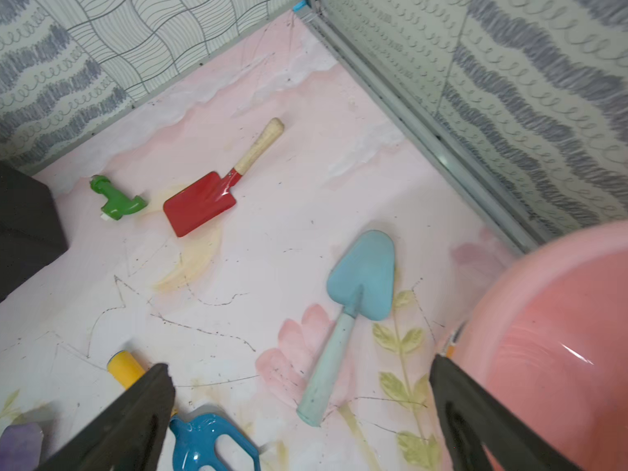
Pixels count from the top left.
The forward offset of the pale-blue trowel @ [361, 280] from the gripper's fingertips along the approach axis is 19.2 cm.
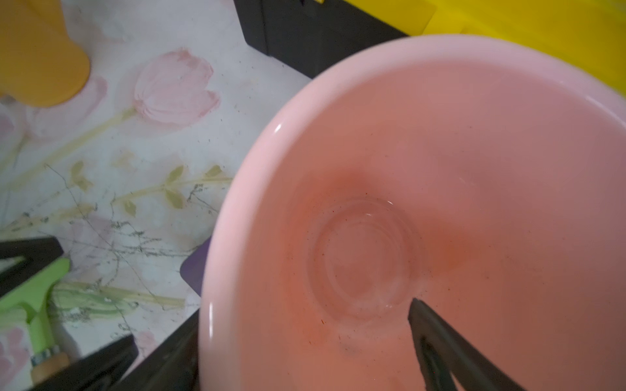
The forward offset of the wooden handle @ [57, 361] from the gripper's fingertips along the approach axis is 5.3 cm.
